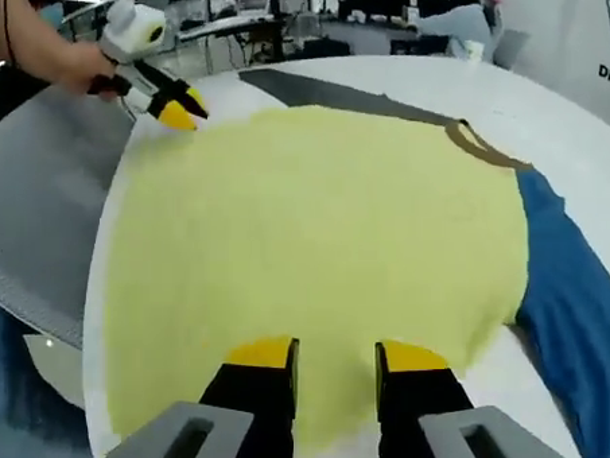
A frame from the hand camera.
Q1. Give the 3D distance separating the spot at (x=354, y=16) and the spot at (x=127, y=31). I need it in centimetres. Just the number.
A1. 268.2

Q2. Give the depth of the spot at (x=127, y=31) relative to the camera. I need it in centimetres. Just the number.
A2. 22.1

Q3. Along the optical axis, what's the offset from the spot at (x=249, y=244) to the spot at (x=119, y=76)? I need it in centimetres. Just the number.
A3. 4.9

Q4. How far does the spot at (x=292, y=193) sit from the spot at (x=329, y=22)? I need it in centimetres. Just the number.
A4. 295.9

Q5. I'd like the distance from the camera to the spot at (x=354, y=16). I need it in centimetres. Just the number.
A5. 212.1

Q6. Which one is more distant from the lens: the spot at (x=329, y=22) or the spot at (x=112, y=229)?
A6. spot at (x=329, y=22)

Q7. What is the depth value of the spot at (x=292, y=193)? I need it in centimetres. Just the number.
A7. 24.8

